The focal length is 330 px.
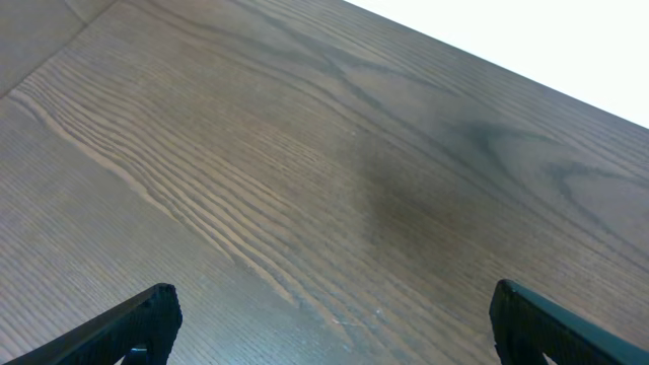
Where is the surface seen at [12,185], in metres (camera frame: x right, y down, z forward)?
(-0.353, 0.002, 0.367)

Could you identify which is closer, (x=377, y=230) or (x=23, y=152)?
(x=377, y=230)

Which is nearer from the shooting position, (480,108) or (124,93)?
(480,108)

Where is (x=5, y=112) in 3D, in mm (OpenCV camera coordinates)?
(-400, -89, 406)

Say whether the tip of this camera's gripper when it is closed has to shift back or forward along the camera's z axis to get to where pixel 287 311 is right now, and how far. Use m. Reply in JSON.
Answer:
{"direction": "forward", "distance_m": 0.206}

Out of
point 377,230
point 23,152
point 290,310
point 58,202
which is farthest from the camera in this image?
point 23,152

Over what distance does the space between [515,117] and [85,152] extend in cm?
49.0

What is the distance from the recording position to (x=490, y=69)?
1.272ft

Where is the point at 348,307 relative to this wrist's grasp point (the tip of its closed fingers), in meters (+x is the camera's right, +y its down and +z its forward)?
(0.021, 0.080, 0.205)

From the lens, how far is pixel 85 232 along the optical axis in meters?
0.340

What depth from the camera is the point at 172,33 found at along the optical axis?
0.440 metres

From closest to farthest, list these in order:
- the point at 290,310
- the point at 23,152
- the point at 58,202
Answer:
1. the point at 290,310
2. the point at 58,202
3. the point at 23,152

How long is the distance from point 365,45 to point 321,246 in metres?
0.259

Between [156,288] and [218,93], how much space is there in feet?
1.141

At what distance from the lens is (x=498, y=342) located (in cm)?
8.6

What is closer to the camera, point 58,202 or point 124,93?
point 58,202

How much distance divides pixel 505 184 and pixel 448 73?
147 millimetres

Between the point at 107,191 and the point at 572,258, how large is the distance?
476mm

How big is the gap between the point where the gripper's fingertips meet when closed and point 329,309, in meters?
0.220

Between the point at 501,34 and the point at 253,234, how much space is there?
33.5 cm

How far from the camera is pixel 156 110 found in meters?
0.394

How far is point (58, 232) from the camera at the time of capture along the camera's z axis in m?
0.342

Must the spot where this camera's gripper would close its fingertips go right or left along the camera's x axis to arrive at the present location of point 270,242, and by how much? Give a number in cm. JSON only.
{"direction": "left", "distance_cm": 5.5}

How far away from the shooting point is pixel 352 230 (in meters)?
0.326

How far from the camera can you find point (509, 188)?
1.094 ft

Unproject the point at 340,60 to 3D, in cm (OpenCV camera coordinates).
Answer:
(1.7, -15.2, 40.7)

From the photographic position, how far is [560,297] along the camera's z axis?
293 millimetres
